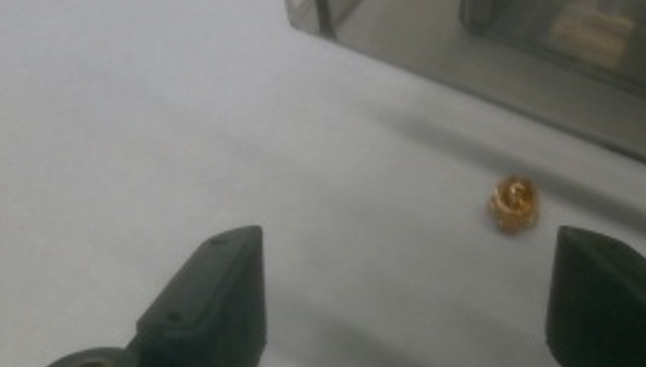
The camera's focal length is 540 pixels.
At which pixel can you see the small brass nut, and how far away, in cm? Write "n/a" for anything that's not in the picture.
(513,202), 13.6 centimetres
